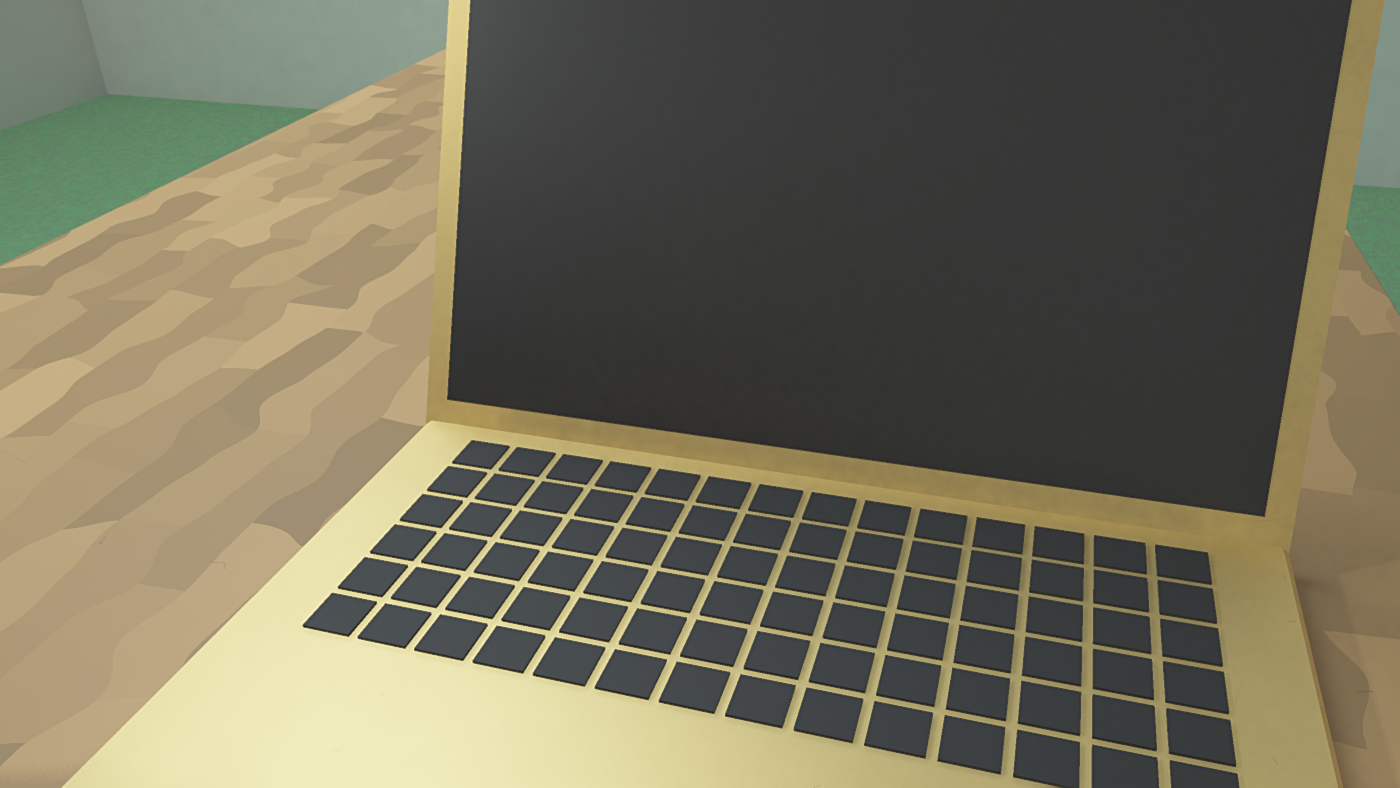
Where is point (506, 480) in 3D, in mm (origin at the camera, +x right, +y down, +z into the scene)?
(-70, 31, 410)

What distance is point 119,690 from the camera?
1.109ft

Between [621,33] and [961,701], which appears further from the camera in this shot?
[621,33]

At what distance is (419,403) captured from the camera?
487mm

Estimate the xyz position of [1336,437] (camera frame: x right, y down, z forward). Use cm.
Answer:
(25.2, 1.7, 44.8)

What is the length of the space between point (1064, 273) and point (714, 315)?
122mm

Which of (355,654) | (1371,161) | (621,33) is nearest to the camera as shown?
(355,654)

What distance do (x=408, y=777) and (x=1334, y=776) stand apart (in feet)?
0.771

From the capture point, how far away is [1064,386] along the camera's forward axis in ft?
1.249

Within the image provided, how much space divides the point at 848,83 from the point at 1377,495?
0.801 feet

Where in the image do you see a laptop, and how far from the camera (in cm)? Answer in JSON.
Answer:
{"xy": [832, 414], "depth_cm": 40.4}

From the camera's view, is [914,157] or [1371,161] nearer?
[914,157]

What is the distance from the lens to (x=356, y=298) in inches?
23.03

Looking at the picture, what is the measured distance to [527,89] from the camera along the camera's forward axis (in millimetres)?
422

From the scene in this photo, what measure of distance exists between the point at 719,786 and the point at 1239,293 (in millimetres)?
226

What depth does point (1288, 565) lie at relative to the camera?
361 millimetres

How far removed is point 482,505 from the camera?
1.300 ft

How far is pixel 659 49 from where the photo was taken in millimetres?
406
